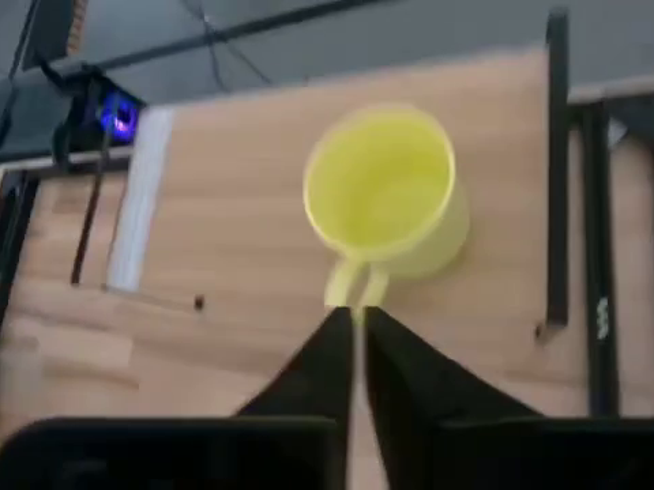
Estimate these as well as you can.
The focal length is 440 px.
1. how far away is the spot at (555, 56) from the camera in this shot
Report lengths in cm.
29 centimeters.
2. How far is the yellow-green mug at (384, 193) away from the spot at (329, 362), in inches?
9 inches.
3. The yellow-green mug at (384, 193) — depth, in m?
0.30 meters.
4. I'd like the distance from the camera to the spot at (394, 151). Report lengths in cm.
28 centimeters.
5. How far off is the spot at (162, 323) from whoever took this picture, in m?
0.59 meters.
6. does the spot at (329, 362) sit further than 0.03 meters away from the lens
Yep.
